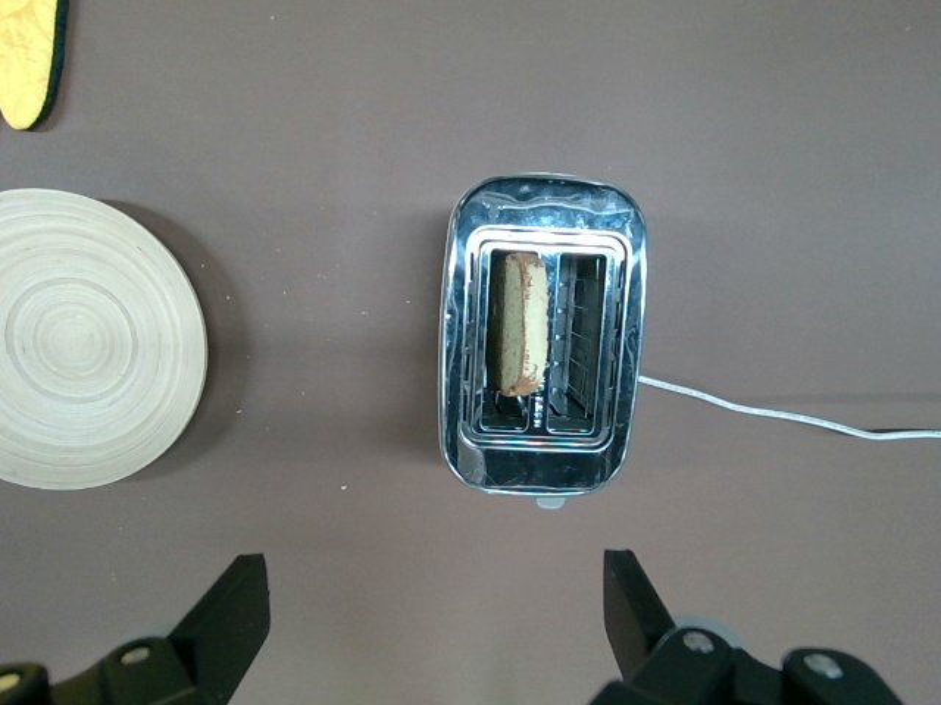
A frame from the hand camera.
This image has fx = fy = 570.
How should I move, left or right, to get my gripper in line with the bread at (x=518, y=329)? right
Self-check: in my camera frame, up or down to aim at the bread at (x=518, y=329)? up
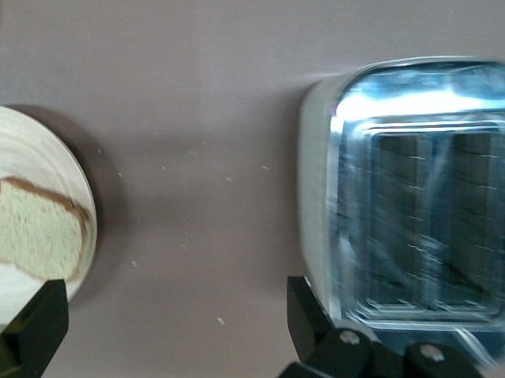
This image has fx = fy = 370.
How should I move, left or right, to get my gripper in line with the toaster? right
Self-check: in my camera frame, up or down to aim at the toaster? up
